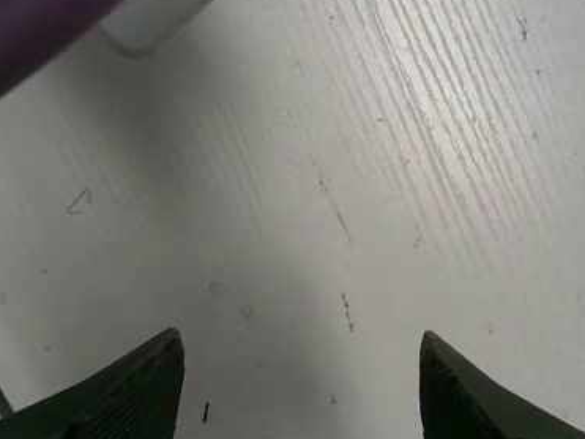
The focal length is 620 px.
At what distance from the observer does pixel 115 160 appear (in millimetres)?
242

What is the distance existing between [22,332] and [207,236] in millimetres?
85

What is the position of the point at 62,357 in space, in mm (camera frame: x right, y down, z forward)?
(-93, 56, 251)

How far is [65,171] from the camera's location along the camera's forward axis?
24.4 centimetres

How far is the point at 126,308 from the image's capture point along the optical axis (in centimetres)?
24.8

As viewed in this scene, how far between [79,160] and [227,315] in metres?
0.082

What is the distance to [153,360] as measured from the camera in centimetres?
12.3

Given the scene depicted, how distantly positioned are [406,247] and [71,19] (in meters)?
0.196

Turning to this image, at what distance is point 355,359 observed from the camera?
0.808 ft

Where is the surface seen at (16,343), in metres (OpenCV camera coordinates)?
(-0.112, 0.050, 0.252)

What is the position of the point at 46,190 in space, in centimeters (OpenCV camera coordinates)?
(-9.5, -1.1, 24.5)

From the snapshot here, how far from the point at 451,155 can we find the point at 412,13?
0.054 m

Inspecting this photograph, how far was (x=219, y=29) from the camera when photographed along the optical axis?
0.775 ft

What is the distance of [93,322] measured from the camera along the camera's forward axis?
0.249 m

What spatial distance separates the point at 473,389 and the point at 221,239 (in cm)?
15.4

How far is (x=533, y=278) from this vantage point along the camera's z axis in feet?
0.787

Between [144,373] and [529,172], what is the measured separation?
17.6 cm

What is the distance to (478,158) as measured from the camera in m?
0.236
